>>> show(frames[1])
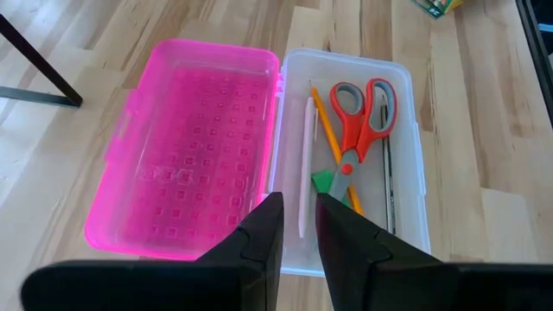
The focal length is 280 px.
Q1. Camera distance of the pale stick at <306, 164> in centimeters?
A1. About 27.6 cm.

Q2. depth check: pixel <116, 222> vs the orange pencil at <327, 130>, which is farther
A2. The orange pencil at <327, 130>.

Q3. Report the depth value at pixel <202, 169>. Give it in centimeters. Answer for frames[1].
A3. About 26.9 cm.

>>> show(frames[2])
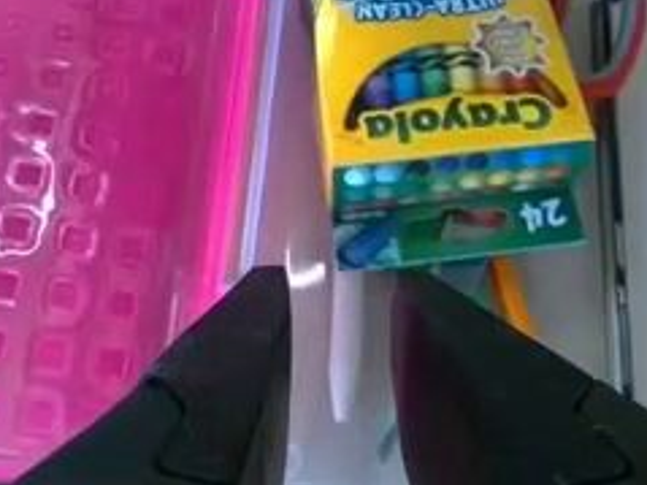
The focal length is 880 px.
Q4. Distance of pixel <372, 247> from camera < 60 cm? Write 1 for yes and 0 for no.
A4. 1

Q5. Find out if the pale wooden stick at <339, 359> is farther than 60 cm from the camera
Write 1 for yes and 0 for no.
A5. 0

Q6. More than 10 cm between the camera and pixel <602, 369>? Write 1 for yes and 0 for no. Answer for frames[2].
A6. 1

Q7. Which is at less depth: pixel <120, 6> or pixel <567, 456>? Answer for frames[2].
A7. Pixel <567, 456>.

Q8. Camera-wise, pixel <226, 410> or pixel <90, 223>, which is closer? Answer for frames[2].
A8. Pixel <226, 410>.

